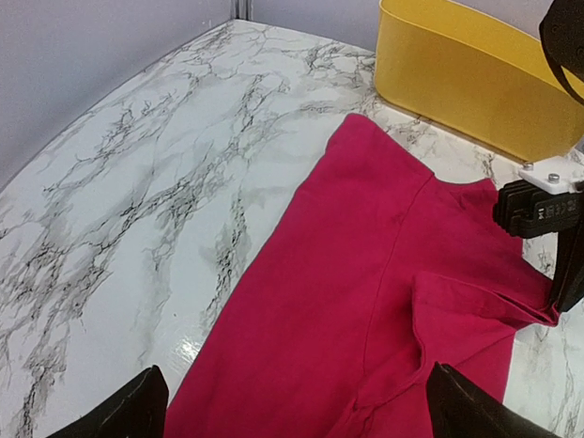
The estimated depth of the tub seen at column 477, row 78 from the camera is 27 centimeters.
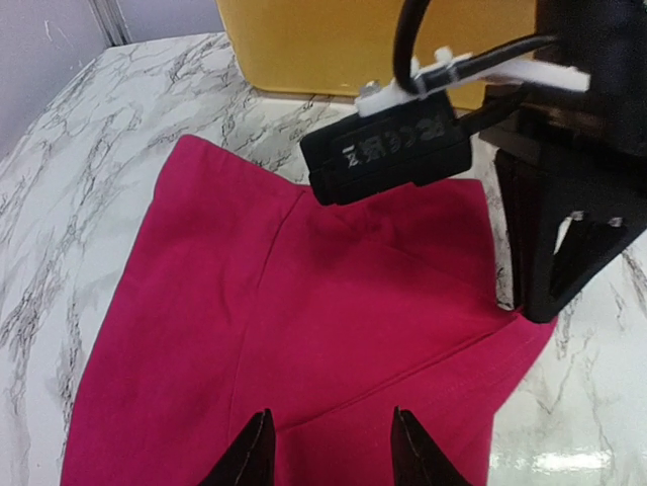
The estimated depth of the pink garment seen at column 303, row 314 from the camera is 17 centimeters.
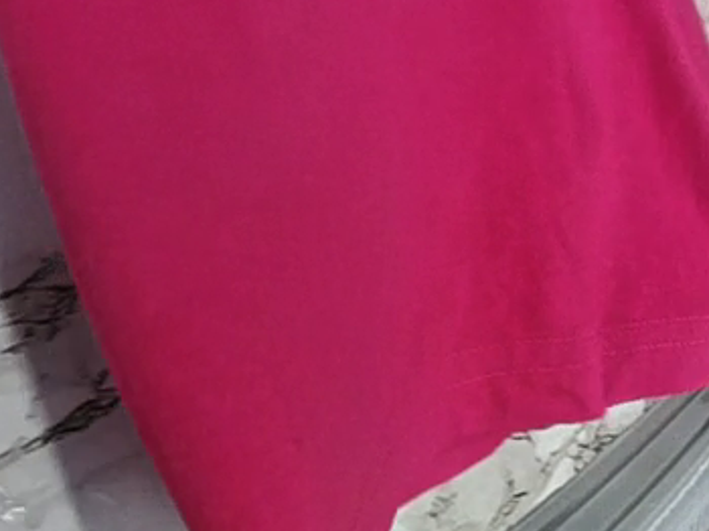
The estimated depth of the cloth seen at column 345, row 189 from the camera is 13 centimeters.
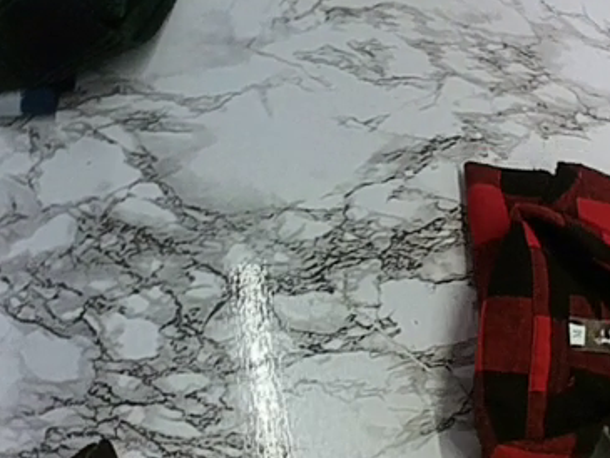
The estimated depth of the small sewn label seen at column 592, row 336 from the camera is 28 centimeters.
